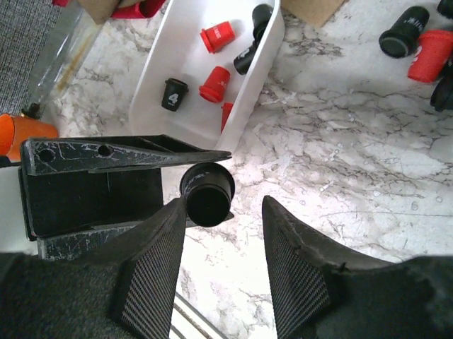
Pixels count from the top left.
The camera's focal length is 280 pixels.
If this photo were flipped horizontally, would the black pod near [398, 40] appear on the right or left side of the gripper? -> left
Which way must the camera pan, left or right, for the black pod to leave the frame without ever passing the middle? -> left
